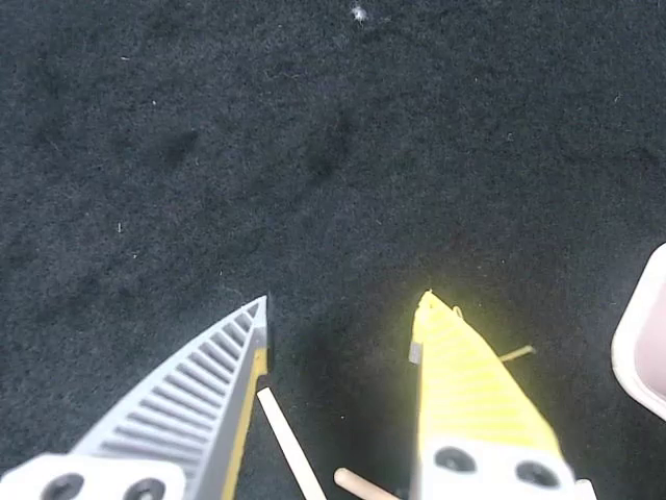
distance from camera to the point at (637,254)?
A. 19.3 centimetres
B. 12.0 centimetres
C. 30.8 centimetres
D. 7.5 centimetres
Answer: A
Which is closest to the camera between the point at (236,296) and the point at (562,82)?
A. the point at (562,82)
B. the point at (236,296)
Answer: B
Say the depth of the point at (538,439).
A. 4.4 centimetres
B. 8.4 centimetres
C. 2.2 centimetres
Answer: B
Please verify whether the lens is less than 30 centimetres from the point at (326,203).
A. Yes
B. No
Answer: A
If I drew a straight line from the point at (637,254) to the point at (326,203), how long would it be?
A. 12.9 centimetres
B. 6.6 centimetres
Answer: A
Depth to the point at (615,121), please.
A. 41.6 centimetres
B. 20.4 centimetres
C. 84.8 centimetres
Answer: B
